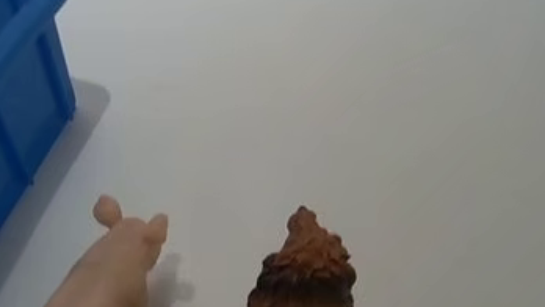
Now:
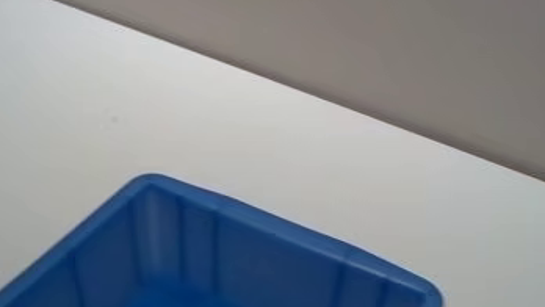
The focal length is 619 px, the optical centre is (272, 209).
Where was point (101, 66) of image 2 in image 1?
out of view
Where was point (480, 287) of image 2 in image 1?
[178, 7]
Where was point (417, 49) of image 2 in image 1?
out of view
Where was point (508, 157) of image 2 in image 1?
out of view
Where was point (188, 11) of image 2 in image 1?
out of view
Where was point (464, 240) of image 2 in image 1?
out of view
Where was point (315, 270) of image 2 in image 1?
out of view
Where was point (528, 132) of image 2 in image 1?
out of view
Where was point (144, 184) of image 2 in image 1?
out of view
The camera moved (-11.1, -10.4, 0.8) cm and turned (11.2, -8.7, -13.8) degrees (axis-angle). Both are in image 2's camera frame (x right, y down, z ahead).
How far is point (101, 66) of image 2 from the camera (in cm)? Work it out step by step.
Same point in image 1: out of view, so can't triangulate
Depth: about 58.7 cm
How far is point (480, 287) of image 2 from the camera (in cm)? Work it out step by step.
Same point in image 1: (178, 7)
Lens distortion: small
Corrected for the turn = (178, 7) rotated by (-11.2, 8.7, 13.8) degrees = (308, 130)
Parallax in x = 308 - 480 = -172 px
Pixels from centre = 308 - 272 = 36 px
Depth = (focal length * move right - pixels from centre * move ahead) / parallax = (619 * (-11.1) - 36 * 0.8) / (-172) = (-6870.9 - 28.8) / (-172) = -6899.7 / (-172) = 40.1 cm
